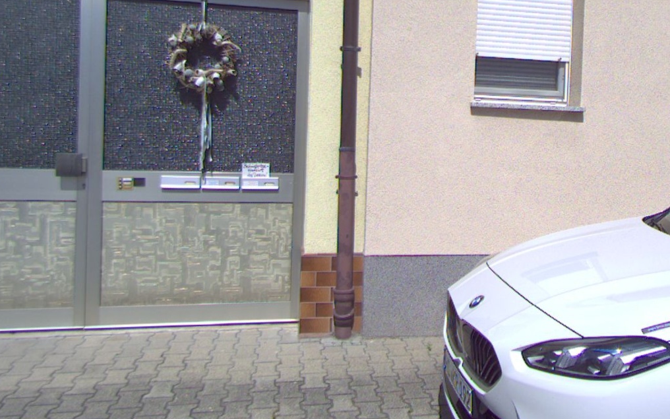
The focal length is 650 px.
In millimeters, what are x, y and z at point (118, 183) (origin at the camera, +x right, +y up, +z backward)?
(-1470, 189, -4854)

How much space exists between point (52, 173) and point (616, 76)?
4.01 metres

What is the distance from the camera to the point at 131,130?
15.7ft

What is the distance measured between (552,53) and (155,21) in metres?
2.91

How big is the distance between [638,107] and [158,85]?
11.5 feet

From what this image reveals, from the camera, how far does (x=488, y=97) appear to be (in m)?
4.83

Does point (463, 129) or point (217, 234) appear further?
point (217, 234)

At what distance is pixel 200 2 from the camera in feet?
15.4

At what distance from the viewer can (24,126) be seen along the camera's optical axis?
15.7 feet

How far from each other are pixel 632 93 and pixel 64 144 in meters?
4.07

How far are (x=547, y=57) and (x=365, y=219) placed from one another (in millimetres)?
1873

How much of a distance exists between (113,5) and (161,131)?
876mm

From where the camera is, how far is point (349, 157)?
15.2 feet

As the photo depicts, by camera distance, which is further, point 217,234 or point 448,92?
point 217,234

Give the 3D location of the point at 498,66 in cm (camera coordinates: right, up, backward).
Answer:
(125, 106, -483)

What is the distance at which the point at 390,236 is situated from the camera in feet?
15.2

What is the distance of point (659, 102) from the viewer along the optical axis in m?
4.65

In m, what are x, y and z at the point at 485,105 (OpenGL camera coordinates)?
(1.08, 0.72, -4.55)

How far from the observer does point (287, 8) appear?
4.66 m

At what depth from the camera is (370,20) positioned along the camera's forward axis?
445cm

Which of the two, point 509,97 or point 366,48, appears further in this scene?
point 509,97
